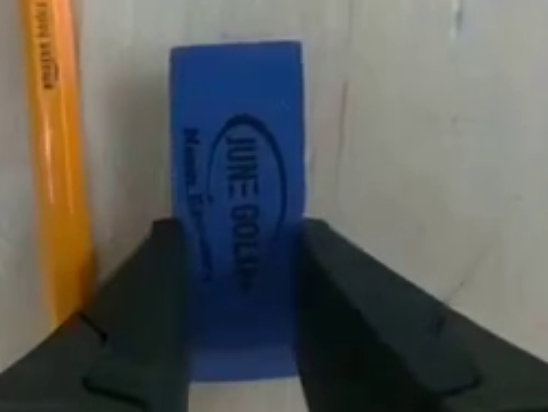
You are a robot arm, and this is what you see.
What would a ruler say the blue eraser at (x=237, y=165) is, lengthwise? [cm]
4.7cm
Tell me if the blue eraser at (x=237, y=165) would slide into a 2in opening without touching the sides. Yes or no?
yes
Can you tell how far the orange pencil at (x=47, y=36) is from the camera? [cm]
10.2cm
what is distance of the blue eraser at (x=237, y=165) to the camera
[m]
0.099m
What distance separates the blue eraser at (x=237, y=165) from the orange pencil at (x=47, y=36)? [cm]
3.3cm
